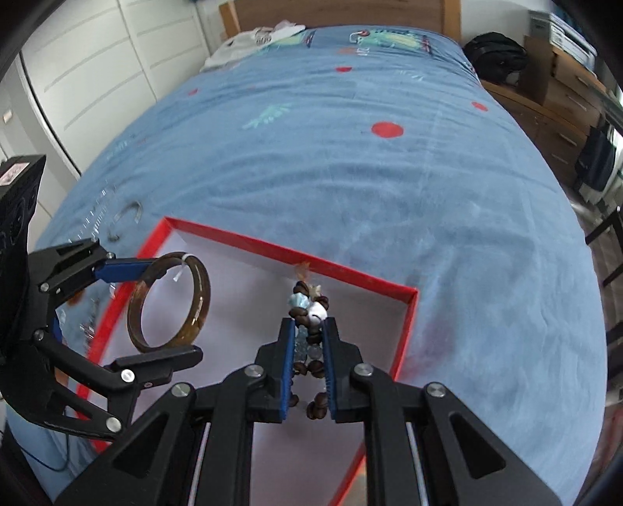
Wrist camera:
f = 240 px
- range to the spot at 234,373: 7.5 cm
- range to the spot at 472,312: 12.9 cm
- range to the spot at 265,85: 45.1 cm
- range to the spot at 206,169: 27.2 cm
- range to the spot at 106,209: 28.9 cm
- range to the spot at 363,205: 19.9 cm
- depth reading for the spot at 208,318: 16.6 cm
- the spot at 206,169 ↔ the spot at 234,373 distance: 27.4 cm
